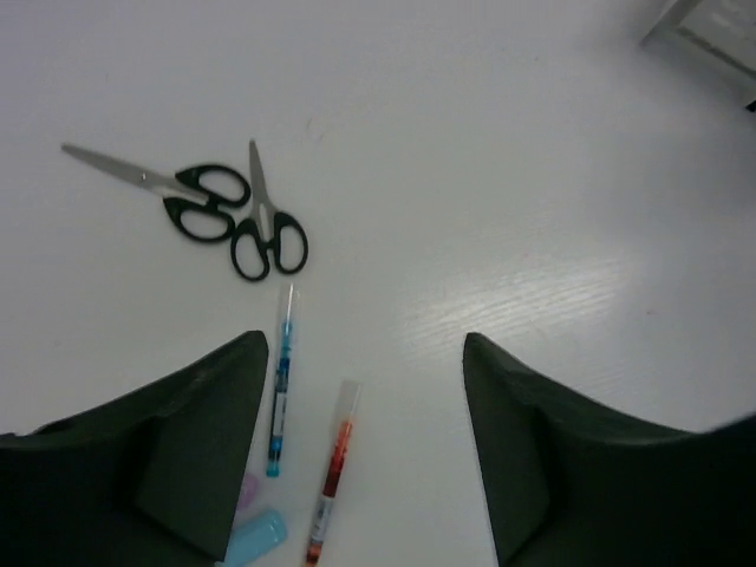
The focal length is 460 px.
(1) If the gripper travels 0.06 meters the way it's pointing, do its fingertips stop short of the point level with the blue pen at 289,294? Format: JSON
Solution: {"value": true}
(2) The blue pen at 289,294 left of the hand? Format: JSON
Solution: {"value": true}
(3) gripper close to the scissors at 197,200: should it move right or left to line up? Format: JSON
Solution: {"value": "left"}
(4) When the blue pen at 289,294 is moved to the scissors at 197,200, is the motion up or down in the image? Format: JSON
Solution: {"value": "up"}
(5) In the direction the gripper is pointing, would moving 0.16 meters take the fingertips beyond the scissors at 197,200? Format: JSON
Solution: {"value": false}
